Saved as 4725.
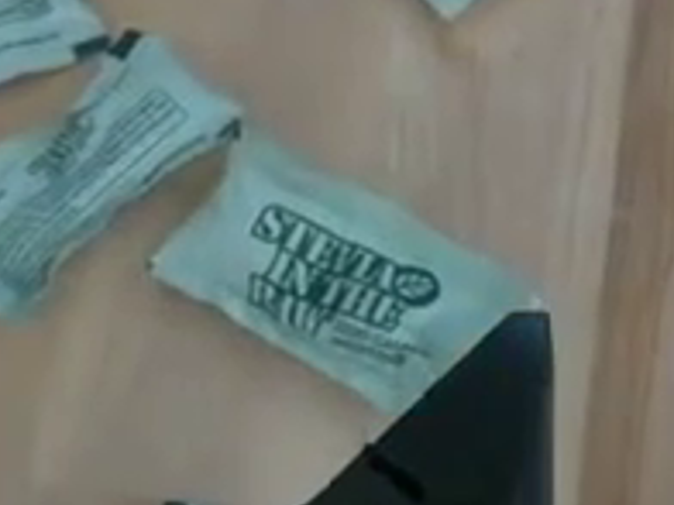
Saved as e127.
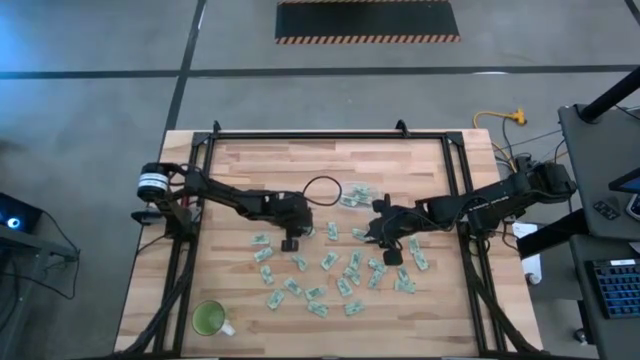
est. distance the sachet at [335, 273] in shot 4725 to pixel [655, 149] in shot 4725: 61 millimeters
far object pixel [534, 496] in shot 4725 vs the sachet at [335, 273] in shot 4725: The sachet at [335, 273] in shot 4725
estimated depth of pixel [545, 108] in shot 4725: 199 millimeters
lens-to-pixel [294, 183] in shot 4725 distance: 194 millimeters
